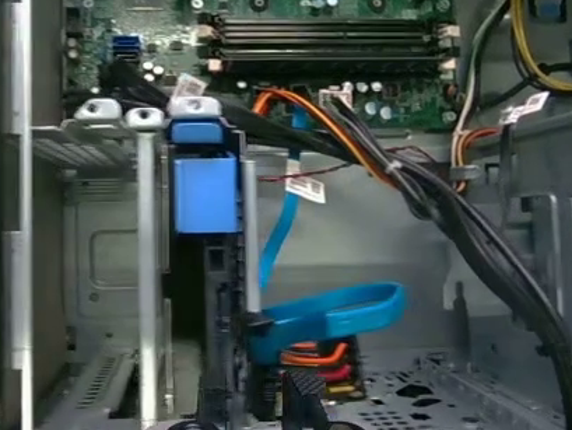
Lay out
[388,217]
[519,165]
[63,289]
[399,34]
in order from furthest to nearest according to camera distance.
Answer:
[388,217], [399,34], [63,289], [519,165]

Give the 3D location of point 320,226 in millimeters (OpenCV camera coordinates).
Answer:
(22, 7, 364)

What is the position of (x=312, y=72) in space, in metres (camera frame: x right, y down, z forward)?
(0.015, -0.085, 0.329)

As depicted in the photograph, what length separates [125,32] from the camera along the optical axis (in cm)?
32.4

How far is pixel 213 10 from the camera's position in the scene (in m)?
0.334

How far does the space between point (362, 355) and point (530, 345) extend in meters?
0.099

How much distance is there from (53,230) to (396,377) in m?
0.218

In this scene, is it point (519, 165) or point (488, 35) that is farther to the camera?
point (488, 35)

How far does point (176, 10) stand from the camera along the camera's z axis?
0.330 metres

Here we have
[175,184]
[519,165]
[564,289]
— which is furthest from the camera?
[519,165]

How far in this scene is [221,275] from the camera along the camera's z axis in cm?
19.9

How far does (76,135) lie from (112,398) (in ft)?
0.389

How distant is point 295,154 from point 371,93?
8.0 cm

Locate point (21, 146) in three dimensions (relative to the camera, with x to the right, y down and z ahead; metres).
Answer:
(-0.087, -0.022, 0.173)

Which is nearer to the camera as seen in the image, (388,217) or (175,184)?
(175,184)

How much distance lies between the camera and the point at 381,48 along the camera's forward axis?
0.349 meters

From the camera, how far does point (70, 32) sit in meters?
0.310

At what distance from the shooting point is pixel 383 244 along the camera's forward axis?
0.371m

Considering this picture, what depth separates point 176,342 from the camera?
19.8cm

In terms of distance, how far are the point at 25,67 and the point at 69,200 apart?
17.1 centimetres

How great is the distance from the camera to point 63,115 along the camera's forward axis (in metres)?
0.304

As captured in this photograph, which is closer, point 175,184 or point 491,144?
point 175,184

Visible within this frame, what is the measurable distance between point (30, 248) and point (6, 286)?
14mm
